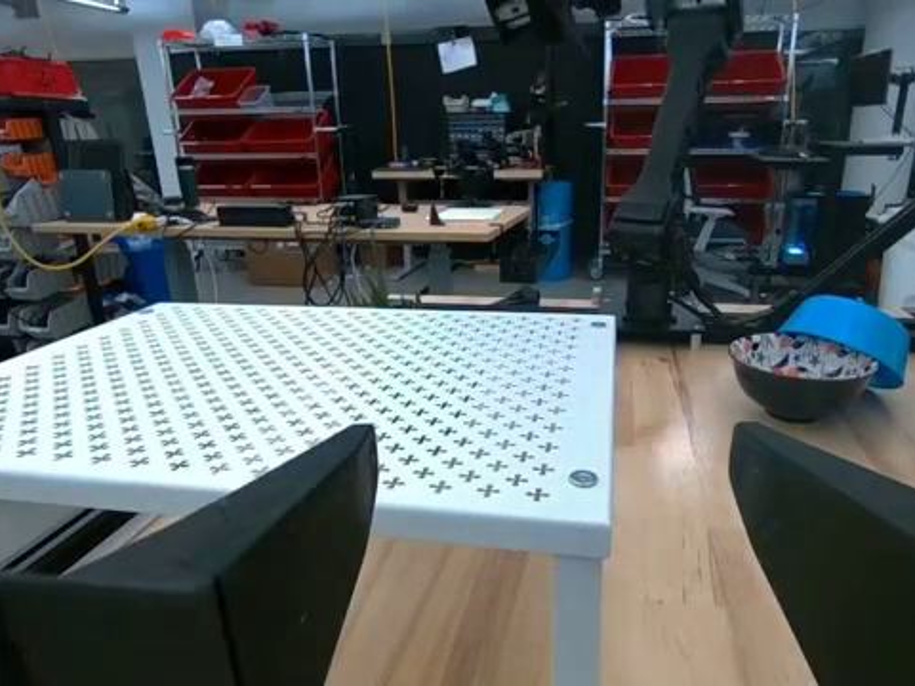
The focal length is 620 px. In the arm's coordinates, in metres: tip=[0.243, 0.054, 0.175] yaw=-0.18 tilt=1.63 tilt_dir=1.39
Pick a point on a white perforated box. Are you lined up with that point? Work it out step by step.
White perforated box: pixel (142, 416)
Where the gripper would land, going straight down: below the picture
Offset right in the picture ≈ -0.163 m
Offset up in the picture ≈ 0.138 m
Picture right, in the arm's axes = (cos(yaw), sin(yaw)) = (cos(-0.18), sin(-0.18)) = (0.984, -0.179)
Picture up, in the arm's axes = (-sin(yaw), cos(yaw)) = (0.179, 0.984)
Move = offset right · picture right + offset up · picture up = -0.163 · (0.984, -0.179) + 0.138 · (0.179, 0.984) = (-0.136, 0.165) m
New position = tip + move = (0.243, 0.054) + (-0.136, 0.165) = (0.107, 0.219) m
Length of the move = √((-0.136)² + 0.165²) = 0.214 m
Lined up (within 0.02 m)? 0.214 ≥ 0.02, so no
